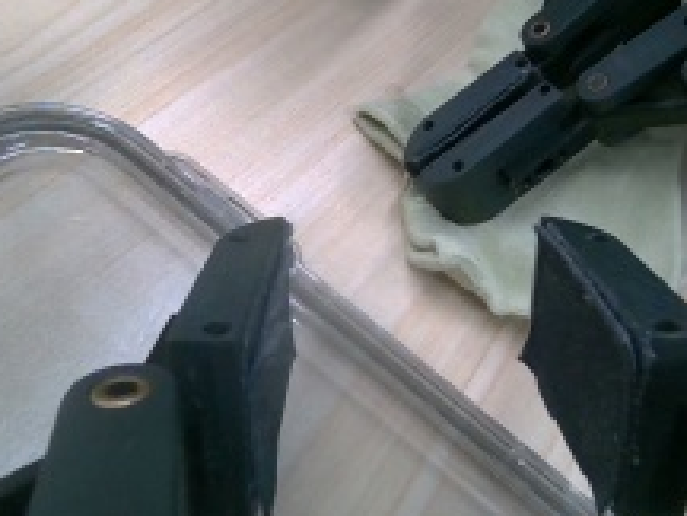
closest to cam between the cloth near (628, 189) and the spot at pixel (427, 371)? spot at pixel (427, 371)
closest to cam between the spot at pixel (192, 58) and the spot at pixel (497, 511)? spot at pixel (497, 511)
closest to cam between the spot at pixel (97, 450) and the spot at pixel (39, 176)? spot at pixel (97, 450)
the depth at the spot at pixel (179, 87), in inches? No need to be exact. Leave out the unit. 7
Quick one: depth of the spot at pixel (491, 218), in inches? No need to be exact. Leave out the unit. 7
need distance the cloth near (628, 189) to the spot at pixel (497, 511)
In inches, please. No need to be exact. Leave out the unit. 4
